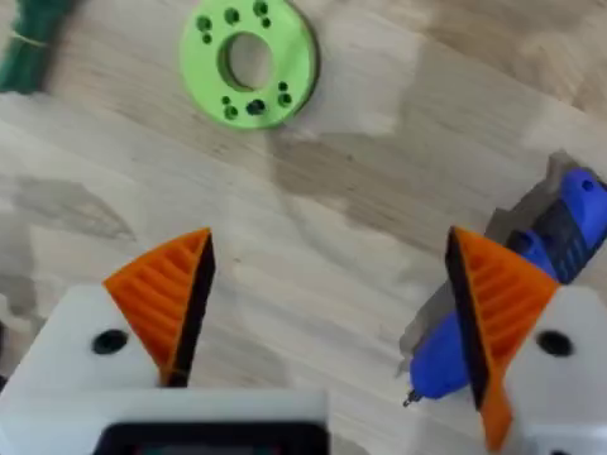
With pixel x=568, y=135 set to zero depth, pixel x=392, y=320 sits at 7.9 centimeters.
Taking depth into account, pixel x=220, y=90 and pixel x=602, y=425 are 27.6 centimeters apart.
By my estimate, pixel x=220, y=90 is 30.6 centimeters from the camera.
Along the camera's viewing axis, pixel x=5, y=196 is 39.0 centimeters out.
Pixel x=602, y=425 is at a depth of 9.2 centimeters.
Compared with pixel x=545, y=407, pixel x=237, y=181 is farther from the lens by 25.7 centimeters.
